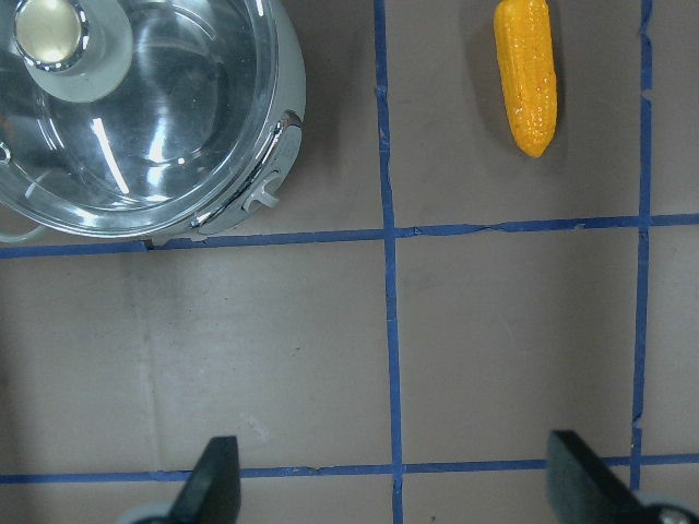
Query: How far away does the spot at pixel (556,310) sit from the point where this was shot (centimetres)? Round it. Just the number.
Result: 48
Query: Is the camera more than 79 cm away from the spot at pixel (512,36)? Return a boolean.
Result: false
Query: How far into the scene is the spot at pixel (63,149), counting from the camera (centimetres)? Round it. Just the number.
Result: 39
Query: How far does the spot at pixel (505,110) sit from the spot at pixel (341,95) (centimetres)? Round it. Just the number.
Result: 15
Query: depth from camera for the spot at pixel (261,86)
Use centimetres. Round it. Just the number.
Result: 34
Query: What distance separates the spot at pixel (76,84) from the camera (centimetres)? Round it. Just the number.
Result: 30
